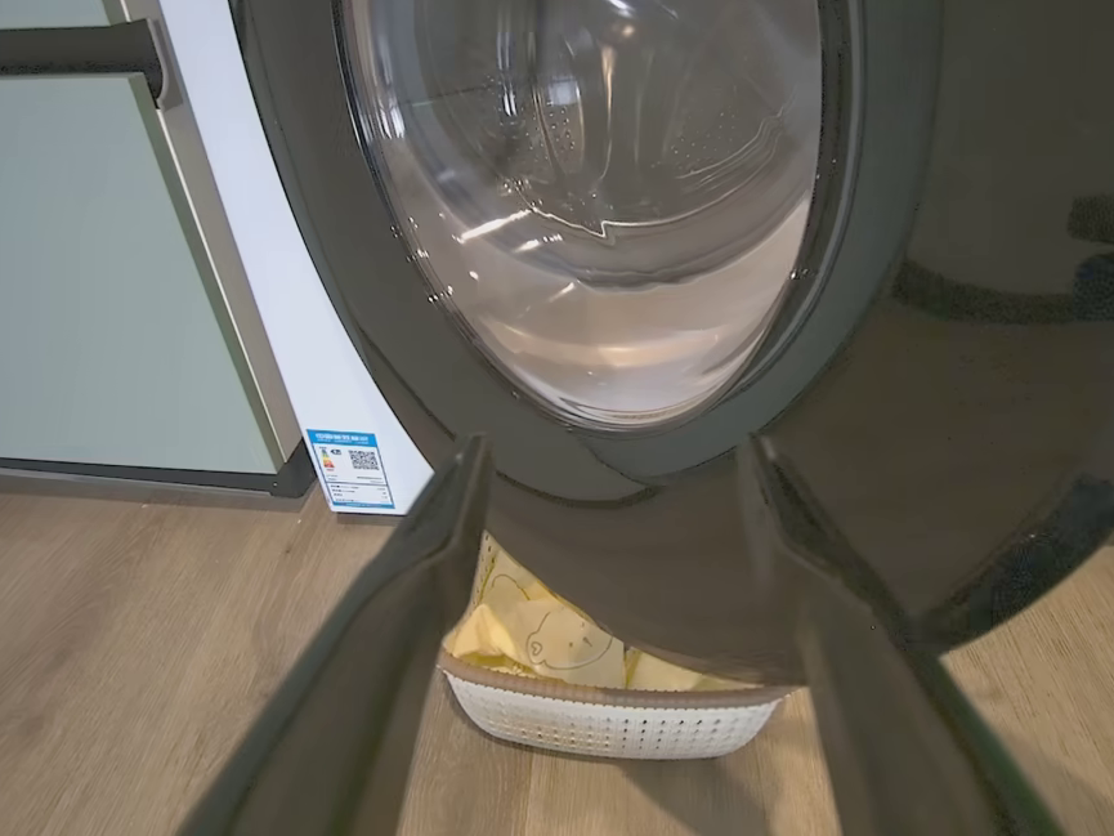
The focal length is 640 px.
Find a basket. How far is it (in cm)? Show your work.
Location: (536, 711)
Edge pixels: (456, 697), (759, 729)
Apparent span = sqrt((759 - 456)^2 + (729 - 697)^2) = 305 px
Physical span: about 22.2 cm
Distance = focal length * physical span / apparent span = 640 * 22.2 / 305 = 46.6 cm
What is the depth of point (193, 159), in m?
0.456
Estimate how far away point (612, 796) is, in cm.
49.3
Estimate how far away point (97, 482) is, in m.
0.765
